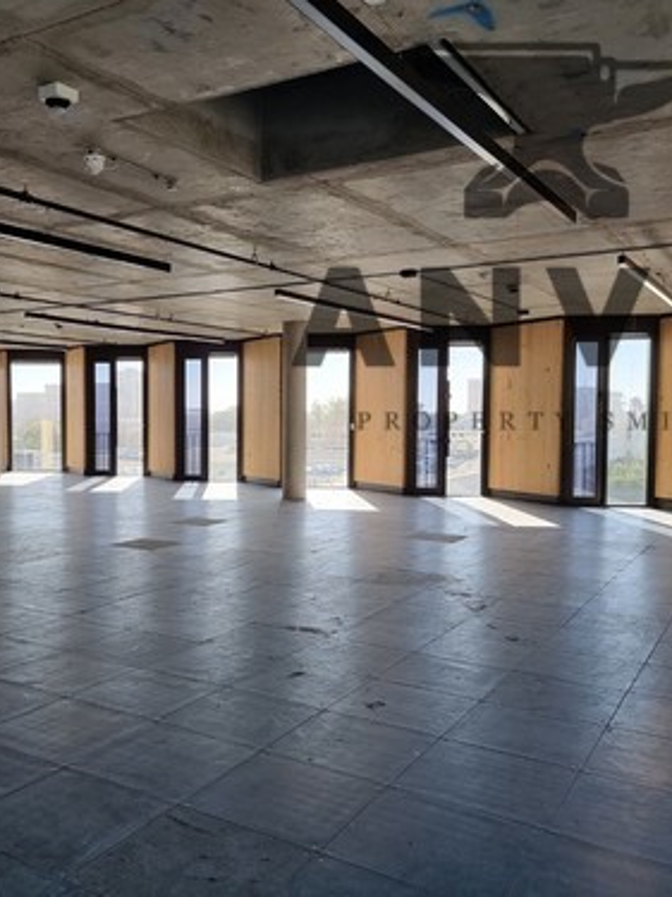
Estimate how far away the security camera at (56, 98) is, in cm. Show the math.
Opposite edges: (37, 95), (79, 95)
Physical size ≈ 19.6 cm
Apparent size = 79 − 37 = 42 px
Focal length ≈ 830 px
Depth = focal length × physical size ÷ apparent size = 830 × 19.6 ÷ 42 = 387.3 cm
